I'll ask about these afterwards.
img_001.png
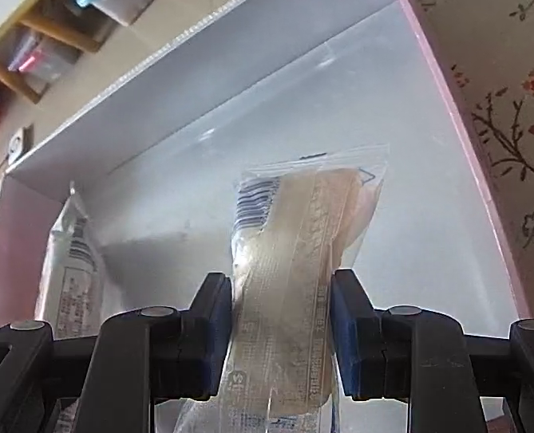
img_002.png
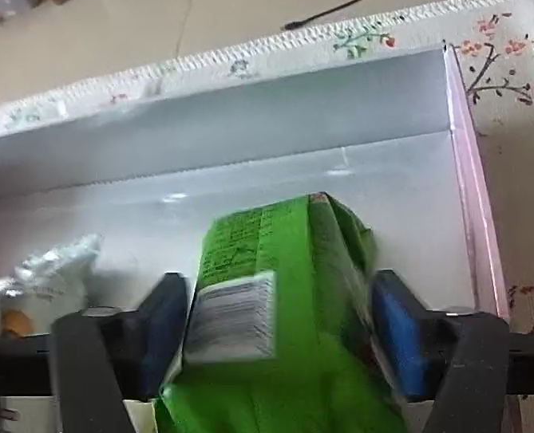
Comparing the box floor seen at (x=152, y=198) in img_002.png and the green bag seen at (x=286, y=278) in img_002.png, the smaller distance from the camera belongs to the green bag.
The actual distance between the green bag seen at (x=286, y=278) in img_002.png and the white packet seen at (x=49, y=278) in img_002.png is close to 13.1 cm.
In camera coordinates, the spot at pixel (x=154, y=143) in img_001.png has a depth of 31.7 cm.
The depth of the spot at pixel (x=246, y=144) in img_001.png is 27.5 cm.
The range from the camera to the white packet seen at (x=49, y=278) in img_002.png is 21.8 cm.
